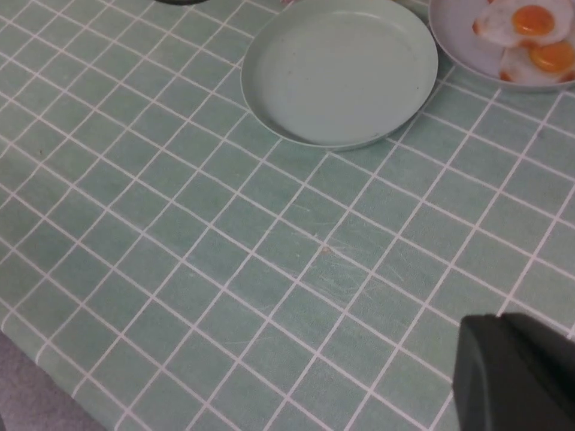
Q: quick check: the point at (502, 209) or the empty plate seen at (339, 72) closer to cam? Answer in a sentence.
A: The point at (502, 209) is closer to the camera.
Q: The point at (73, 326) is how far from the camera? Answer in a sentence.
A: The depth is 469 millimetres.
Q: Which is closest to the camera between the point at (470, 225) and the point at (171, 70)? Tell me briefly.
A: The point at (470, 225), by the look of it.
Q: How far off is the point at (420, 294) from whoever took this picture? Tell me briefly.
A: Estimated at 433 millimetres.
Q: Please report the distance between the lens and the point at (196, 283). Tell me briefly.
A: Approximately 469 millimetres.
Q: please estimate depth for the point at (69, 73)
Tell me briefly.
A: Maybe 617 millimetres.
